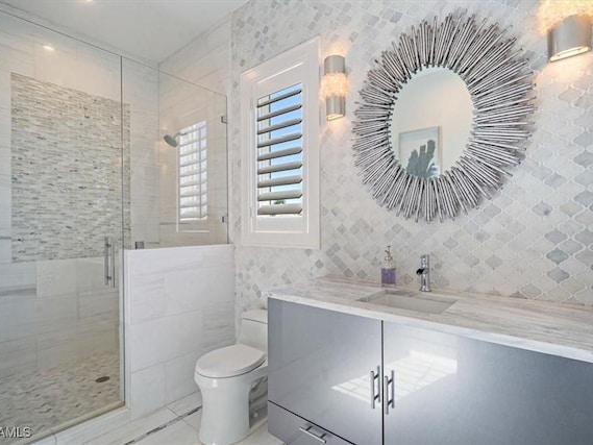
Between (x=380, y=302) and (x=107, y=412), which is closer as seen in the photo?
(x=380, y=302)

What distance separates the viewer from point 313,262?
85.6 inches

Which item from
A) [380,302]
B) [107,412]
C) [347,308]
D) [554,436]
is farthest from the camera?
[107,412]

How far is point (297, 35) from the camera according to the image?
225 centimetres

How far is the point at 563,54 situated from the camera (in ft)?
4.13

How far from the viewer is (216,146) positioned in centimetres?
278

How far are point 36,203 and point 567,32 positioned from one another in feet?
9.51

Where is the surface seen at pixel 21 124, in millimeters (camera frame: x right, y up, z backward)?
(-1789, 636, -2147)

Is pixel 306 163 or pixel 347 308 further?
pixel 306 163

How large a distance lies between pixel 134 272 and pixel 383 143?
5.61 feet

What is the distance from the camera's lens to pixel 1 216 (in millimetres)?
2017

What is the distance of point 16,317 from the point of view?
2.10 m

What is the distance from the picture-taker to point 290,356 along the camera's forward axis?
1.59 m

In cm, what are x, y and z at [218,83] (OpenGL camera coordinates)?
(-67, 119, -286)

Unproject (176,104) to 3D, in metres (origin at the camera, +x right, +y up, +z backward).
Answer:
(-0.99, 0.97, -2.73)

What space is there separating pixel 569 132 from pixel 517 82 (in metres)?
0.29

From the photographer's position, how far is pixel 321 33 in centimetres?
211

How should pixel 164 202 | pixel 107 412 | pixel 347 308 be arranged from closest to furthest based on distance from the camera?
pixel 347 308 < pixel 107 412 < pixel 164 202

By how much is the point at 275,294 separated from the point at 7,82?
7.31 ft

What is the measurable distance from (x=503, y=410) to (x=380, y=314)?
451 millimetres

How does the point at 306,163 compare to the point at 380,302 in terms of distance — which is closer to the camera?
the point at 380,302

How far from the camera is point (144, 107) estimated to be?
8.33ft

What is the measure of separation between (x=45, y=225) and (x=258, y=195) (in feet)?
4.75
